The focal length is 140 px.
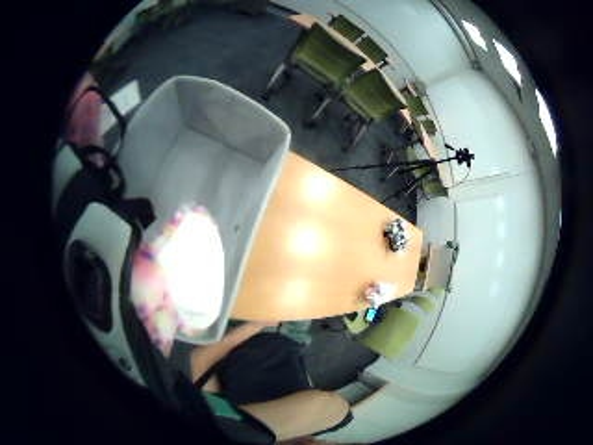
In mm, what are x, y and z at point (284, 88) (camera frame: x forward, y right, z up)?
(1145, -176, 1338)

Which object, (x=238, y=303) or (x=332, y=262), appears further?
(x=332, y=262)

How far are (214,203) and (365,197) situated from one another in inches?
18.14

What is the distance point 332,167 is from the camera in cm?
131.4

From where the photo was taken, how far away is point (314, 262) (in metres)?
0.366

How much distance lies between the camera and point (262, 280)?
30.3 cm

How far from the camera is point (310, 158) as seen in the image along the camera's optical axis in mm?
1215

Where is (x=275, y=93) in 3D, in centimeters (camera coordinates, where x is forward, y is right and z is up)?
(109.4, -25.7, 119.9)

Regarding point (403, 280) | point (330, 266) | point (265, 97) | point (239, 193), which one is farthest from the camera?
point (265, 97)

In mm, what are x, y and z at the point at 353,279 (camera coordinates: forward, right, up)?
(428, 175, -219)

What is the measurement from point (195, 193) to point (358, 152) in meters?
1.704

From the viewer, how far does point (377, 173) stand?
164.7 cm

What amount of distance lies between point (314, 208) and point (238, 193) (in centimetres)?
19.6

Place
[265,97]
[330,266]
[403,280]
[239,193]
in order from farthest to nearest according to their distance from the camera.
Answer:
[265,97] → [403,280] → [330,266] → [239,193]

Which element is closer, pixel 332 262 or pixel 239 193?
pixel 239 193

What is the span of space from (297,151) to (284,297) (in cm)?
113.7

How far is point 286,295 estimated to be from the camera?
0.325 m

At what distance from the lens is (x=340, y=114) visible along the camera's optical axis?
1435mm

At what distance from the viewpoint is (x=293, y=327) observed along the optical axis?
20.65 inches

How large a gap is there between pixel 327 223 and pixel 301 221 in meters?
0.082

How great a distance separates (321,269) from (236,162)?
34.5cm

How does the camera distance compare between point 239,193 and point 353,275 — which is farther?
point 353,275

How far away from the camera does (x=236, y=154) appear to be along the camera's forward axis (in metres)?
0.264
